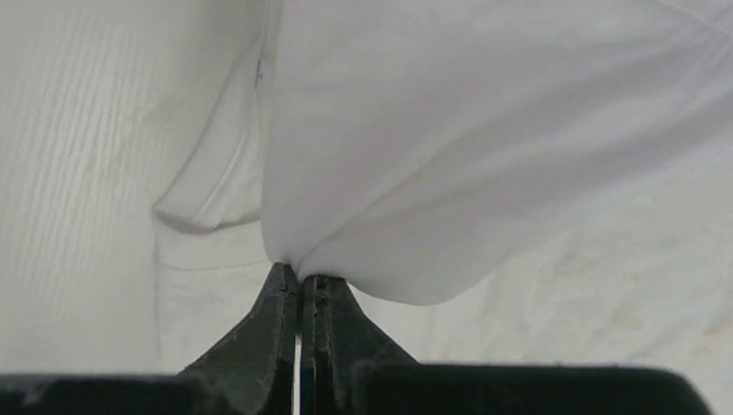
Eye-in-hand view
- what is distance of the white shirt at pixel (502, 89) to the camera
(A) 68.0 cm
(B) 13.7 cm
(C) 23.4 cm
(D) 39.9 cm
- C
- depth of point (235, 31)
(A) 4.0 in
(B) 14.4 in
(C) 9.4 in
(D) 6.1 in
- C
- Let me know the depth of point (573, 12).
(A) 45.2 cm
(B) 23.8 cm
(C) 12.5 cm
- B
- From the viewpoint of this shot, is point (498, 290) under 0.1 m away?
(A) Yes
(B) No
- B
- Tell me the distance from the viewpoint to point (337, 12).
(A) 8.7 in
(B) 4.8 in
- A
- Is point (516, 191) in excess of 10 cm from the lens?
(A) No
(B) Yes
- B
